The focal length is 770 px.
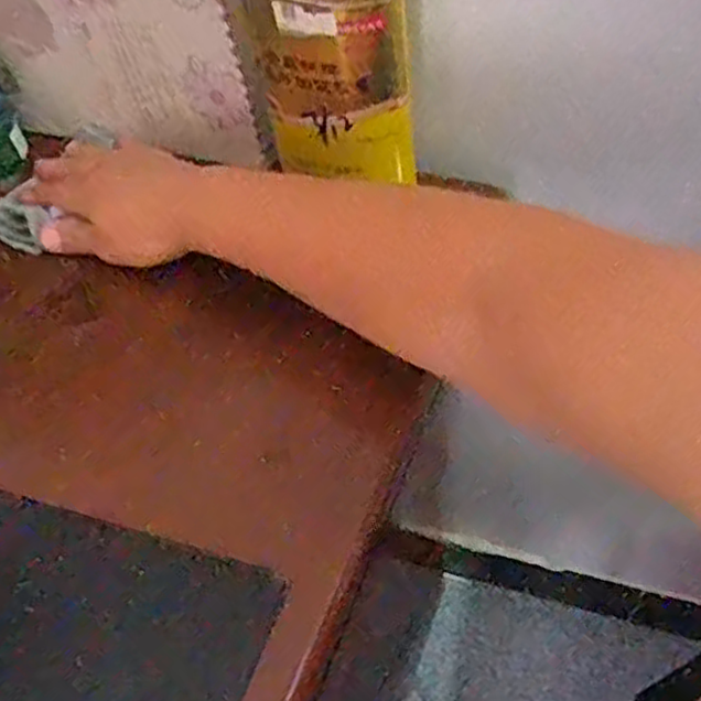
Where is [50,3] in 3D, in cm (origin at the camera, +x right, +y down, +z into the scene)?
(-18.9, -21.6, 57.4)

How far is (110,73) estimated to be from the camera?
1.965 feet

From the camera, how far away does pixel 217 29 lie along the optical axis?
0.540 metres

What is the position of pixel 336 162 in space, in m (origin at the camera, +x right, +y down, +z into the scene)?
(-0.005, -0.122, 0.562)

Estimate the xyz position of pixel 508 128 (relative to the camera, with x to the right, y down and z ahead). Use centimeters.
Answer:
(11.2, -14.6, 55.5)

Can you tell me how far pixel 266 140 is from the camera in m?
0.597

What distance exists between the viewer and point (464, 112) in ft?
1.872

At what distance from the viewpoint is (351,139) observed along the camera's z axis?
53.9cm

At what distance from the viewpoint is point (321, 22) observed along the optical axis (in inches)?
19.07

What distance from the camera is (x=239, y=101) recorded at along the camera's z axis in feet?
1.897

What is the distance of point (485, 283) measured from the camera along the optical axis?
0.385m

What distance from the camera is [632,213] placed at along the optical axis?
53.4 centimetres
